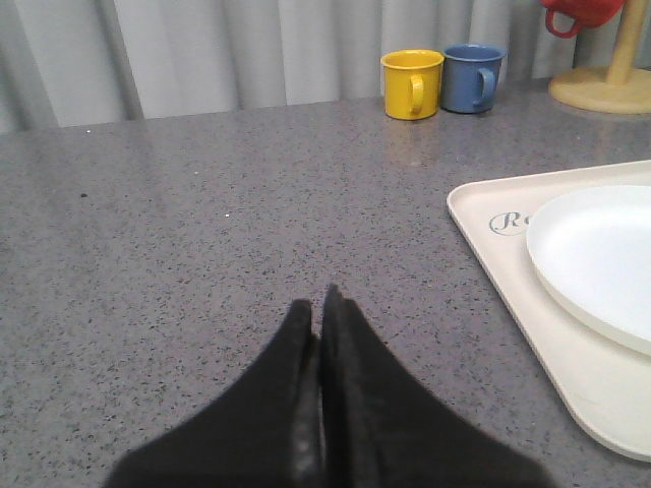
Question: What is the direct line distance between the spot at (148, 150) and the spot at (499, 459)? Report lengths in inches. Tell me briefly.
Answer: Measured point to point, the spot at (148, 150) and the spot at (499, 459) are 24.0 in apart.

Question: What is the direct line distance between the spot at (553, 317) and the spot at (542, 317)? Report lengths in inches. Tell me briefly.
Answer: Measured point to point, the spot at (553, 317) and the spot at (542, 317) are 0.3 in apart.

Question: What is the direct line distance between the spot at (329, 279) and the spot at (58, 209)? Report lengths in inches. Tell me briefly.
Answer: Measured point to point, the spot at (329, 279) and the spot at (58, 209) are 11.8 in apart.

